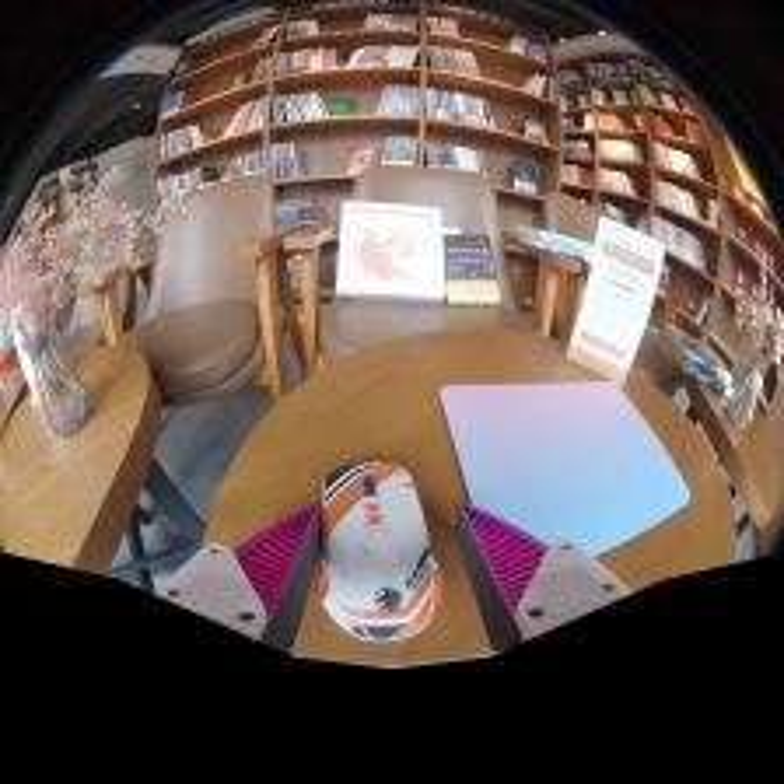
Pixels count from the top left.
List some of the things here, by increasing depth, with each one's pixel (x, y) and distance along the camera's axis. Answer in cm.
- pink blue mouse pad: [551, 460], 24.0 cm
- white sign card: [624, 278], 29.1 cm
- beige leather chair: [208, 327], 64.5 cm
- white framed picture: [386, 250], 76.4 cm
- dark blue book: [467, 257], 78.0 cm
- beige leather chair: [463, 201], 78.7 cm
- beige leather chair: [561, 306], 83.0 cm
- dark blue book: [523, 173], 139.9 cm

